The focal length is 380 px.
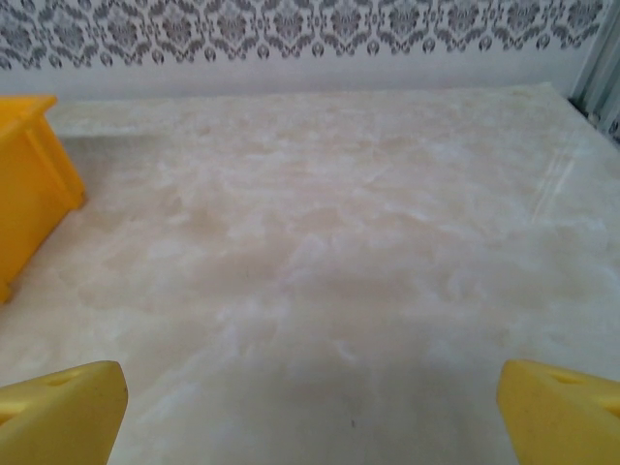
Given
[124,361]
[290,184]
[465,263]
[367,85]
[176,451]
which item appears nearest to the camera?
[176,451]

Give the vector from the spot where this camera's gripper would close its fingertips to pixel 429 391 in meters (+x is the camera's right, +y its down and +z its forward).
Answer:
(0.057, 0.040, 0.090)

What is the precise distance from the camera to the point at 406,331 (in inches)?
8.16

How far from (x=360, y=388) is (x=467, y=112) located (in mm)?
311

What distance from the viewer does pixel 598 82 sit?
1.327 feet

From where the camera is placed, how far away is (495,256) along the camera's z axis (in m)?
0.243

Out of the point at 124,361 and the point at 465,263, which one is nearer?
the point at 124,361

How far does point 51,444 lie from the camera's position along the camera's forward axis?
0.069 m

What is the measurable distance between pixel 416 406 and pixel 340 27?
37.0cm

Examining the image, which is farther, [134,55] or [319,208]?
[134,55]

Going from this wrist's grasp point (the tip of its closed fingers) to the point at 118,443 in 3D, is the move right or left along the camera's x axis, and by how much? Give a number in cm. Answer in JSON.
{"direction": "left", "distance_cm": 8.8}

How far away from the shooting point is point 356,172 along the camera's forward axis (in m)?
0.316

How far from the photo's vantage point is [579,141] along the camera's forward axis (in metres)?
0.335

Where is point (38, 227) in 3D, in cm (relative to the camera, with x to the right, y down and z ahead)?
(-19.1, -0.7, 26.4)

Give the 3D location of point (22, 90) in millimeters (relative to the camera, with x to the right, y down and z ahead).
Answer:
(-343, -174, 450)

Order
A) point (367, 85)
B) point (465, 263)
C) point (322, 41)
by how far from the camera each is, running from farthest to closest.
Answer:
point (367, 85) > point (322, 41) > point (465, 263)

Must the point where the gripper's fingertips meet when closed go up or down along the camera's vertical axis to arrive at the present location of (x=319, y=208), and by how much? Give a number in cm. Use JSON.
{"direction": "up", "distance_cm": 5.6}

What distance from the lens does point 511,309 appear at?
0.214 m

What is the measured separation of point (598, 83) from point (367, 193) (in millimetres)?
315

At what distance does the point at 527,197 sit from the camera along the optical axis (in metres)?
0.284

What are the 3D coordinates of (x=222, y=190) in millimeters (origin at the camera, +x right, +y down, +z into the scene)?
(-71, -37, 308)

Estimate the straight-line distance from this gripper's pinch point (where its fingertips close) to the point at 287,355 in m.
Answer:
0.112

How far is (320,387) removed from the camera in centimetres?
18.7

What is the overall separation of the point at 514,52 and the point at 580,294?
0.305 metres

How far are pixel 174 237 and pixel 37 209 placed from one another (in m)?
0.095

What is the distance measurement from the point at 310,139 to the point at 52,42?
312 mm

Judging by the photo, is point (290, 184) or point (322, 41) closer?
point (290, 184)
